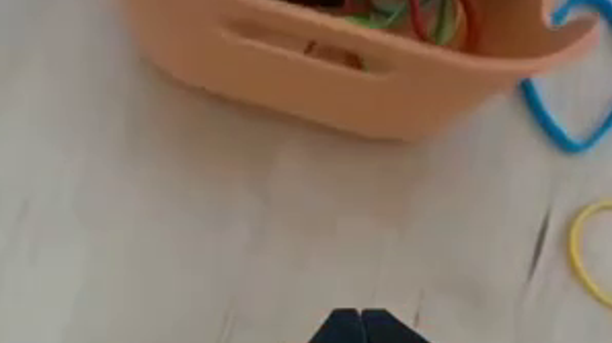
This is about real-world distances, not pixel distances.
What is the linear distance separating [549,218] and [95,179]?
0.518 feet

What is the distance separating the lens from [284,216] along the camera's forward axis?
0.223 m

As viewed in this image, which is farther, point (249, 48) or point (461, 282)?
point (461, 282)

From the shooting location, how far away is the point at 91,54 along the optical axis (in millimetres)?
231

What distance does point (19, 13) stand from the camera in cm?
23.1

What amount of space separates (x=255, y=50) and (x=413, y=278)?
0.094 m

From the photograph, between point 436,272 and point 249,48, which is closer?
point 249,48

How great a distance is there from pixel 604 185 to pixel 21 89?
0.209 m

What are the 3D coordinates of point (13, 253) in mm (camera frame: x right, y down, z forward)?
(-92, 26, 203)

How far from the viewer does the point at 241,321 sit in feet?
0.682

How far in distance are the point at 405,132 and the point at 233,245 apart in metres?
0.066

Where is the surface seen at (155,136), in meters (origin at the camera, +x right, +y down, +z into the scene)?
(-0.051, -0.012, 0.224)

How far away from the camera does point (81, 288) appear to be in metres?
0.203

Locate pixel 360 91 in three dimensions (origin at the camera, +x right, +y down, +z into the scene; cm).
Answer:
(1.5, -2.2, 19.1)

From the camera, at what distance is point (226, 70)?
0.203 m

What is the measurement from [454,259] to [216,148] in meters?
0.090

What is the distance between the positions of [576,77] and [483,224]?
7.4 centimetres

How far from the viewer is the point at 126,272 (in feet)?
0.679

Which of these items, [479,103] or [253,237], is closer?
[479,103]

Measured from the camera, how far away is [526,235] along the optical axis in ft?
0.773

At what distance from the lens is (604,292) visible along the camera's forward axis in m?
0.233
